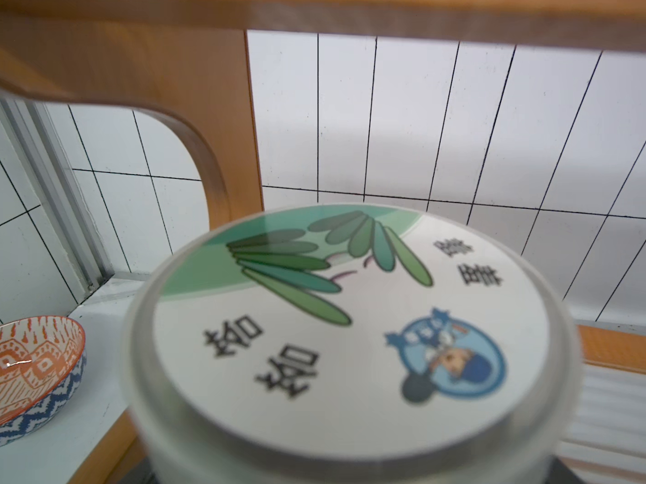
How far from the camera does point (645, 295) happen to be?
0.365 metres

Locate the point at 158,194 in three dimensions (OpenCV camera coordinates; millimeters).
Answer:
(-211, -58, 413)

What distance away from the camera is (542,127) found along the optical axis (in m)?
0.278

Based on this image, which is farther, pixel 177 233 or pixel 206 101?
pixel 177 233

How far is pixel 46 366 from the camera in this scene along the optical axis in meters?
0.317

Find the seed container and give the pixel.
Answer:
(348, 333)

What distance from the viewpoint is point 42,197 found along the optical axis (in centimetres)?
41.0

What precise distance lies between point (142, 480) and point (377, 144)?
307mm

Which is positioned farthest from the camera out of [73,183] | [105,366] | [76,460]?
[73,183]

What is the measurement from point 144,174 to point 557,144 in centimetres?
46.2

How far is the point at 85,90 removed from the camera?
7.6 centimetres

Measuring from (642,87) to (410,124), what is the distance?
19.4cm

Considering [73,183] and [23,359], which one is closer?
[23,359]

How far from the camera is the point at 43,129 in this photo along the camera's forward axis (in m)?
0.385

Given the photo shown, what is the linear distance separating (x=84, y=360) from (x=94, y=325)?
0.108 meters

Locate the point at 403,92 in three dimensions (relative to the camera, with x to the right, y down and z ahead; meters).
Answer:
(0.078, -0.133, 0.292)

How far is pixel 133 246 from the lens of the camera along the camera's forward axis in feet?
1.518

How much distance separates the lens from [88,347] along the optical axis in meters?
0.351
